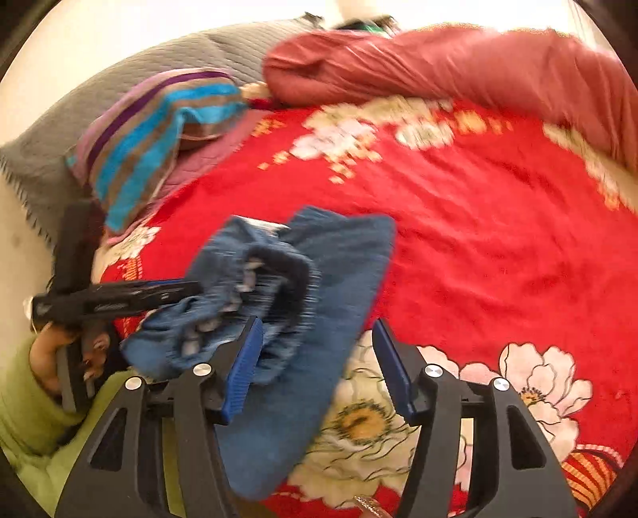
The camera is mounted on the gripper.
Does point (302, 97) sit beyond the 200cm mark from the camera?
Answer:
no
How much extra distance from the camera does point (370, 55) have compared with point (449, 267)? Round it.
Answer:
roughly 29cm
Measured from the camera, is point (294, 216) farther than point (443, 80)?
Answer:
no
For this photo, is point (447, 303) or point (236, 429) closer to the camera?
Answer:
point (236, 429)
